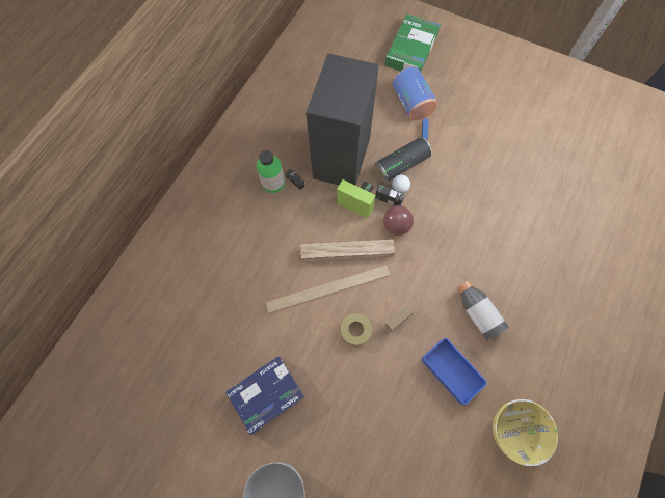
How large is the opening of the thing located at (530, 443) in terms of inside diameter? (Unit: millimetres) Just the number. 108
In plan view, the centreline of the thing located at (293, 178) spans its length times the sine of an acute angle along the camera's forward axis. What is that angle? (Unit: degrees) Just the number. 45
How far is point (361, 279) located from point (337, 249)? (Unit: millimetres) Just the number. 84
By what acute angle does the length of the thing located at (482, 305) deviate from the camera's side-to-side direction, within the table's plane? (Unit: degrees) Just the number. 60
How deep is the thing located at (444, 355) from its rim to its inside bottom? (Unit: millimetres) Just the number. 25
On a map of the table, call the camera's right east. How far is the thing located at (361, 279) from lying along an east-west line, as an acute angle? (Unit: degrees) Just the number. 18
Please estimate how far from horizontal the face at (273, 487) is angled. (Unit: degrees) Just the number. 0
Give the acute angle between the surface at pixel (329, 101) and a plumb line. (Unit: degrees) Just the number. 90
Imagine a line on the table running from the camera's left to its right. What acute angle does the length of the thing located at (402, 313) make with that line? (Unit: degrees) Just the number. 39
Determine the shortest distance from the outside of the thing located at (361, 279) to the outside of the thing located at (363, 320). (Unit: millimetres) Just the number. 59
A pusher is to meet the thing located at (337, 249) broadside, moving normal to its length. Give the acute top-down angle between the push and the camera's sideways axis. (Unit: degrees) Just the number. 88
